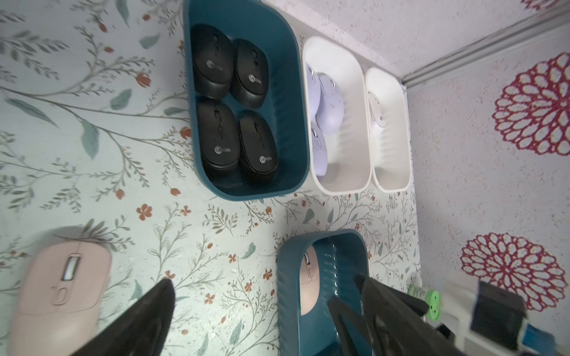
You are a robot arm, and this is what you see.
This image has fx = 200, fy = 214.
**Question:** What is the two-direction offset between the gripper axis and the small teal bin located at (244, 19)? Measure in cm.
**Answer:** 3.8 cm to the left / 14.9 cm up.

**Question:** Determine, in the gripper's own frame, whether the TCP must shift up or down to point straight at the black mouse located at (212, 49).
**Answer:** Up.

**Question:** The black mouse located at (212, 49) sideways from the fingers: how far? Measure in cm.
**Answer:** 7.8 cm to the left.

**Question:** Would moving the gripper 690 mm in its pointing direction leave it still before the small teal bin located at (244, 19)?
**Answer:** No.

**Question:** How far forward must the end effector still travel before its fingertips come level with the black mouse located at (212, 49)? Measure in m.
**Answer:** 0.248 m.

